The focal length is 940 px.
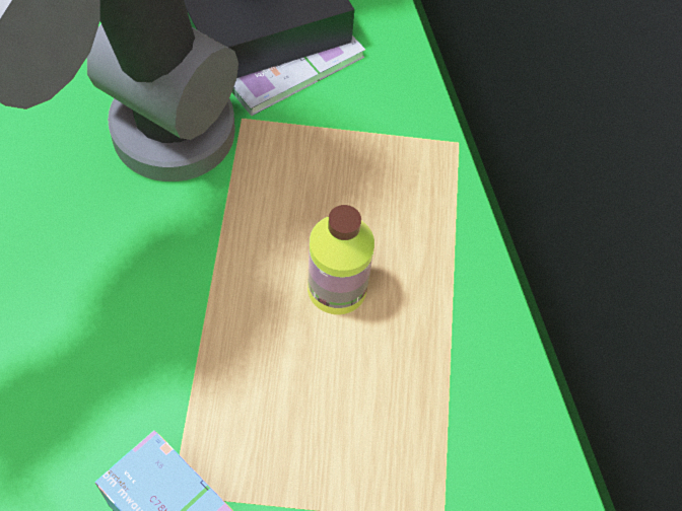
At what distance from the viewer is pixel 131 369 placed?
2.984 ft

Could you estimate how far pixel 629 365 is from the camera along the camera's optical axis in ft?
5.15

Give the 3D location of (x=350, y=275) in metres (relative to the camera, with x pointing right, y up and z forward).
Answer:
(0.009, -0.018, 0.879)

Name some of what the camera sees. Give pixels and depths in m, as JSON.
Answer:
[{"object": "bottle", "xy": [340, 261], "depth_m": 0.864}]

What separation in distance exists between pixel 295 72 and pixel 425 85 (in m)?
0.15

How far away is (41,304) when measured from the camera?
938 millimetres

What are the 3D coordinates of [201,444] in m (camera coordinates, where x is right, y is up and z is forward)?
(-0.129, -0.175, 0.876)

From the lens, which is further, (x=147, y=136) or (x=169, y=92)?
(x=147, y=136)

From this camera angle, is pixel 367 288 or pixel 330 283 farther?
pixel 367 288

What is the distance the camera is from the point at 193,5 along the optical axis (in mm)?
1051

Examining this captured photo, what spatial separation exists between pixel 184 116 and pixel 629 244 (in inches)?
33.18

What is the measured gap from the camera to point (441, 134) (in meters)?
1.07

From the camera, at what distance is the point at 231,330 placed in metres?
0.94

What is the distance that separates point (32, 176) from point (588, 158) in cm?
94.1

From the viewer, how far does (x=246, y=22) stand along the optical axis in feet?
3.42

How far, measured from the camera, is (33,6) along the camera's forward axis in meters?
0.59

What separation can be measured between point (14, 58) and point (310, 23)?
50.0cm
